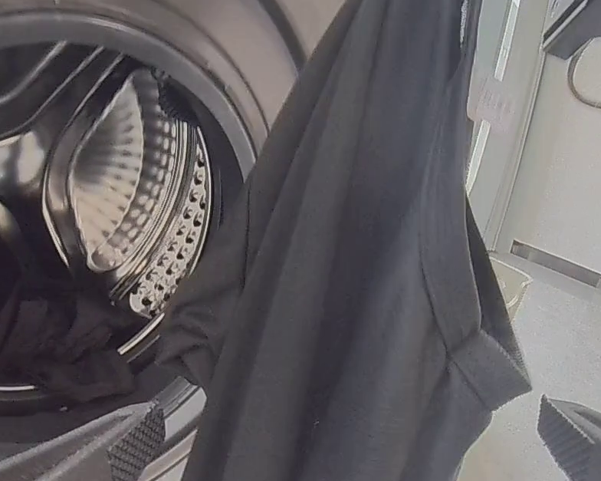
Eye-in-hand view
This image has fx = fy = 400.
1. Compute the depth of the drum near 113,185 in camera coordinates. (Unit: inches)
Around 20.9 inches
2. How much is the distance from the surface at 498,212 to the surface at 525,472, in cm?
Around 168.7 centimeters
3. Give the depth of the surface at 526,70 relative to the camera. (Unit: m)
Around 1.812 meters
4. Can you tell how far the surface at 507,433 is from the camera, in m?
Around 0.811 meters
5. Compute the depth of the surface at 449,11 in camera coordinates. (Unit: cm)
Around 11.8 centimeters
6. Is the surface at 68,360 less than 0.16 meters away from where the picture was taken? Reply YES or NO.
NO
